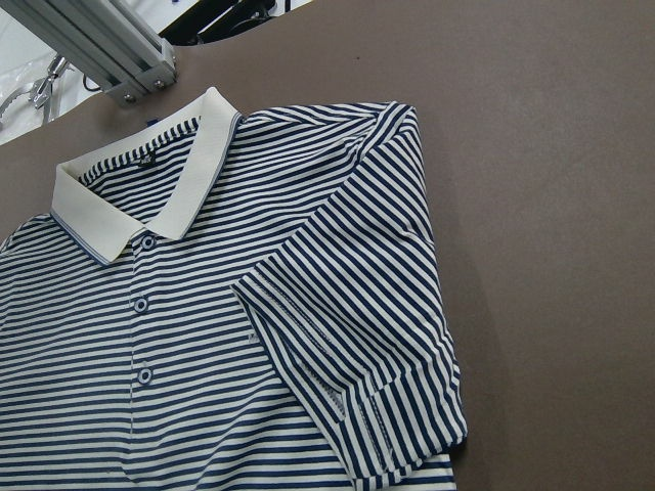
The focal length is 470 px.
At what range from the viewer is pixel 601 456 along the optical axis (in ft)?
0.722

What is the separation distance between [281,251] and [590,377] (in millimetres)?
187

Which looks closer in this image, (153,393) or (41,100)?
(153,393)

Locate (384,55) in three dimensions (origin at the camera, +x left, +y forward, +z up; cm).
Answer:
(-4.1, 34.6, 13.8)

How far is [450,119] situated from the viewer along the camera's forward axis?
0.309 meters

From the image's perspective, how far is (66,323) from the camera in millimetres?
366

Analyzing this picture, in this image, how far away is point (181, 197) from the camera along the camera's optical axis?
14.08 inches

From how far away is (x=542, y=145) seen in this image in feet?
0.920

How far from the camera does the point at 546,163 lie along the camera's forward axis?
0.906 feet

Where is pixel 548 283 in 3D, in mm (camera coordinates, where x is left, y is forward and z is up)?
(-118, 254, -21)

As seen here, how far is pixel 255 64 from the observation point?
0.391 metres

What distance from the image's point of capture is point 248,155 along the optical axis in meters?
0.358

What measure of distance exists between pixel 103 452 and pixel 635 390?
0.315 metres

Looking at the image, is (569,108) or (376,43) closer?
(569,108)

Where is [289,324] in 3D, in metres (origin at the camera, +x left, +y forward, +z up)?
(0.025, 0.294, -0.050)

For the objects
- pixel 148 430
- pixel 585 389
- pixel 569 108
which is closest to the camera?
pixel 585 389

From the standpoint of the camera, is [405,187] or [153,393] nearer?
[405,187]

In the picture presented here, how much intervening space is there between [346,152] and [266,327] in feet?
0.417

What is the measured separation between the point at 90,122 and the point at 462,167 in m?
0.344

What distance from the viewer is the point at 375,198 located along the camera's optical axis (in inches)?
11.26

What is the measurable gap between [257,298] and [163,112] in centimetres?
20.7

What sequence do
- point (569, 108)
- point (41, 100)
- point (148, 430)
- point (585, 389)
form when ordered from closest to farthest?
point (585, 389), point (569, 108), point (148, 430), point (41, 100)

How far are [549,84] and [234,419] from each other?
0.281 meters
